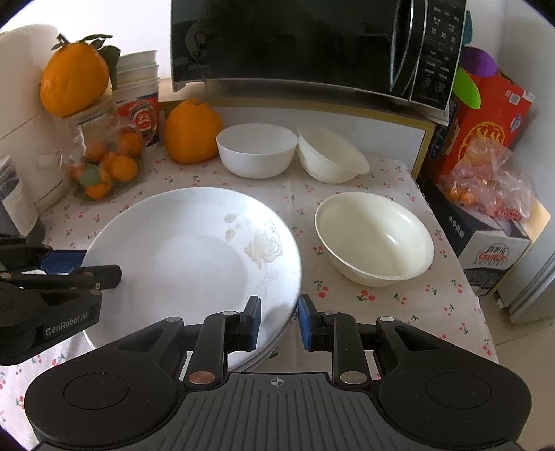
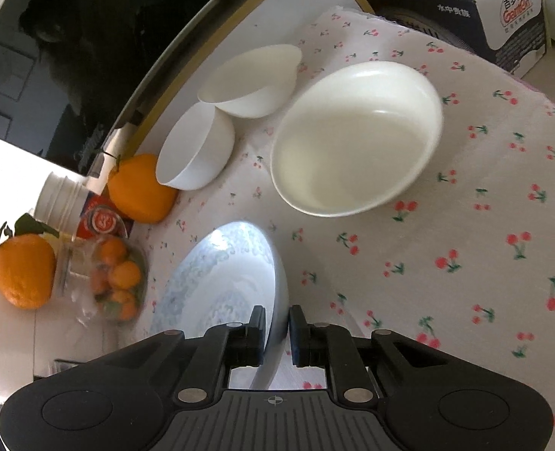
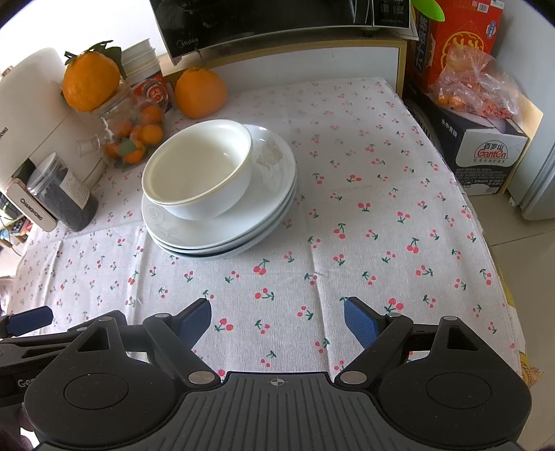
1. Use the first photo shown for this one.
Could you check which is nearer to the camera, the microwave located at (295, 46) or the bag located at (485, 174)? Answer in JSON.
{"answer": "microwave"}
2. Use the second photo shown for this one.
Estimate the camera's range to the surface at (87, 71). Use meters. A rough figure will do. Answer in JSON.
{"answer_m": 0.24}
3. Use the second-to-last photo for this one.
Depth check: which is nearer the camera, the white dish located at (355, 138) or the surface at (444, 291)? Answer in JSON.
{"answer": "surface at (444, 291)"}
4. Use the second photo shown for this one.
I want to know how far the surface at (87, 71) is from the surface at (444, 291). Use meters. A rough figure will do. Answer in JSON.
{"answer_m": 0.40}
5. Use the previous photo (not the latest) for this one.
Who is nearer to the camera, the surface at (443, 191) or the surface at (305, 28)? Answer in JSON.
{"answer": "surface at (443, 191)"}
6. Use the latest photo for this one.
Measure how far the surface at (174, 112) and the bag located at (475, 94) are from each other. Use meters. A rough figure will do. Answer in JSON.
{"answer_m": 0.67}
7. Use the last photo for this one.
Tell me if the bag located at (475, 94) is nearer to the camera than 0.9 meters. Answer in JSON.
{"answer": true}
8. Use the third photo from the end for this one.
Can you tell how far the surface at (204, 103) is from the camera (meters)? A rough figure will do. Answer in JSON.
{"answer_m": 0.32}
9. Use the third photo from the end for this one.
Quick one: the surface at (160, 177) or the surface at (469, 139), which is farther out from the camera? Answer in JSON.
{"answer": "surface at (469, 139)"}
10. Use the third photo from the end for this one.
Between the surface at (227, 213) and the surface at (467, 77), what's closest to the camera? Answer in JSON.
{"answer": "surface at (227, 213)"}
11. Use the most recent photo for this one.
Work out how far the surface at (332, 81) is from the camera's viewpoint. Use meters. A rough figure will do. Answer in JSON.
{"answer_m": 0.43}
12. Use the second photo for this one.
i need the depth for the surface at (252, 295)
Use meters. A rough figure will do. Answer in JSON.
{"answer_m": 0.16}
